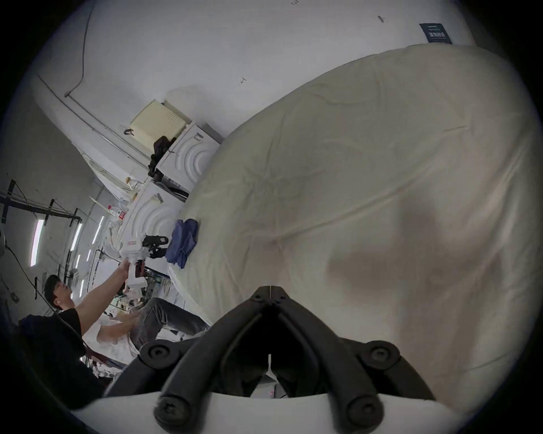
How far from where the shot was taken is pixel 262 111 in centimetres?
96.0

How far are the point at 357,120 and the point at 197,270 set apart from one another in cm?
51.6

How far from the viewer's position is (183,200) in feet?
3.75

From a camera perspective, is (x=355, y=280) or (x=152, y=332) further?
(x=152, y=332)

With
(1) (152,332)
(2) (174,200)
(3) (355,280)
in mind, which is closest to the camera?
(3) (355,280)

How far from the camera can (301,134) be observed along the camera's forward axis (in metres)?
0.36

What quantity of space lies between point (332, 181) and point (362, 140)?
0.10m

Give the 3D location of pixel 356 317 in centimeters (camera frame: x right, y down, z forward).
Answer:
(8.3, 9.9, 12.4)

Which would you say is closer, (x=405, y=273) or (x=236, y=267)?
(x=405, y=273)

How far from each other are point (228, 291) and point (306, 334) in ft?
0.82

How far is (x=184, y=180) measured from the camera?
1128mm

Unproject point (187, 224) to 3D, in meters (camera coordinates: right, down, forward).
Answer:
(-0.303, 0.026, 0.529)

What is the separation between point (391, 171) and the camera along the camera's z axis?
165 mm

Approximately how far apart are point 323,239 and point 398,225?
0.306 feet

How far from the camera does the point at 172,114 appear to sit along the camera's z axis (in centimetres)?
113.2

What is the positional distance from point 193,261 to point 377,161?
501mm

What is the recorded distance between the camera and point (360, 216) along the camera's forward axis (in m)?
0.17

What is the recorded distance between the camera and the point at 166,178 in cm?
104.5

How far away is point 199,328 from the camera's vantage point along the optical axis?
756mm

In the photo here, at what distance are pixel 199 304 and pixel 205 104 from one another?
58.58 inches

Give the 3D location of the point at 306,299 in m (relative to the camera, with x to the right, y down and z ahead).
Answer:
(0.041, 0.096, 0.170)

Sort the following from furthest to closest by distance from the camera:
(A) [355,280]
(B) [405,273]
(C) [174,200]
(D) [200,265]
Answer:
(C) [174,200], (D) [200,265], (A) [355,280], (B) [405,273]

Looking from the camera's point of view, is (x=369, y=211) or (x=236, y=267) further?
(x=236, y=267)
